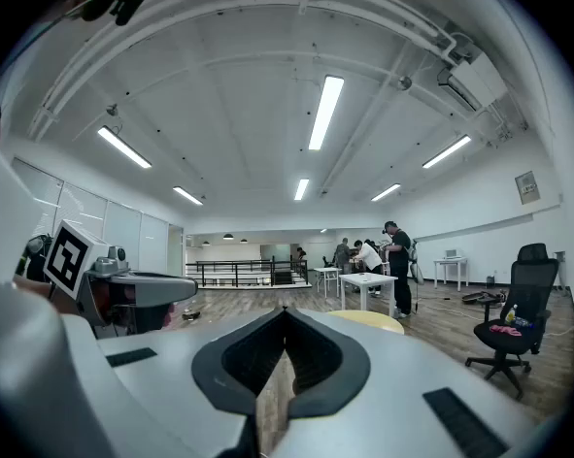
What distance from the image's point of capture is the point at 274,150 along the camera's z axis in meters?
3.255

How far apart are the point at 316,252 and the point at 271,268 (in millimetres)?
1950

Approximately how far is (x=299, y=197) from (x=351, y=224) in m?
2.564

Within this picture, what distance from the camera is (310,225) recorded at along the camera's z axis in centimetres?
525.3

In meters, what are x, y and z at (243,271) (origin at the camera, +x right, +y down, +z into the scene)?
(-1.620, 1.560, 5.151)

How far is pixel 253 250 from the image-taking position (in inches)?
221.69

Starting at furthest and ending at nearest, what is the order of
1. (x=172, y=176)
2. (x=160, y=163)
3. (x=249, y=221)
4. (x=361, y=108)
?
1. (x=249, y=221)
2. (x=172, y=176)
3. (x=160, y=163)
4. (x=361, y=108)

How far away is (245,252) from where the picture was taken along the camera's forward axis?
18.354 ft

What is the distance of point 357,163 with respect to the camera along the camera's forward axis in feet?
11.372

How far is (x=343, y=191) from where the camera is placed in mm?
5007

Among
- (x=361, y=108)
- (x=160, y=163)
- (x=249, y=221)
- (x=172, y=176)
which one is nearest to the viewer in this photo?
(x=361, y=108)

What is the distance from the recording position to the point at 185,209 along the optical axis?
189.76 inches

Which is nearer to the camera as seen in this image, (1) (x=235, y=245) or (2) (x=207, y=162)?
(2) (x=207, y=162)

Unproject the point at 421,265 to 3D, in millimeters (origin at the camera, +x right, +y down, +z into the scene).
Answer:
(4390, 1135, 3715)

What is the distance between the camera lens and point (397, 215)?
4.741m

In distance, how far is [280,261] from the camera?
17.049ft

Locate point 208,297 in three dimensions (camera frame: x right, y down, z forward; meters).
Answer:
(-2.280, 1.965, 3.670)

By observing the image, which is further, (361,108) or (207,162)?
(207,162)

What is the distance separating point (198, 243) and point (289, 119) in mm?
5564

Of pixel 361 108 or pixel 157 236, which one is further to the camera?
pixel 157 236

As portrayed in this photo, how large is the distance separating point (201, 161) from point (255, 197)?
2297 millimetres

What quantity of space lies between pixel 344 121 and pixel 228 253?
554.5cm

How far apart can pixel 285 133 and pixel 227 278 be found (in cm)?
487.6
